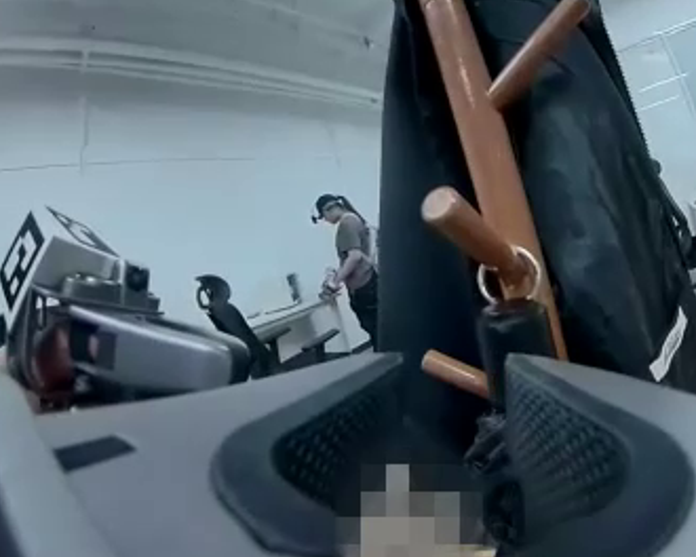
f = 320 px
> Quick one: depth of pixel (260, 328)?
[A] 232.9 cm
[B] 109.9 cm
A
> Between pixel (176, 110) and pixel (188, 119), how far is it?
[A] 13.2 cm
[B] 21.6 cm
A
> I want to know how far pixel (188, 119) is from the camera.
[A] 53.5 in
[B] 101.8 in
B
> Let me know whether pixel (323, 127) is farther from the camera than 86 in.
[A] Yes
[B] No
A
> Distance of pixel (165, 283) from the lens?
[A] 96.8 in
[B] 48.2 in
A
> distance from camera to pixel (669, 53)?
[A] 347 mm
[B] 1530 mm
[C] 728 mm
B
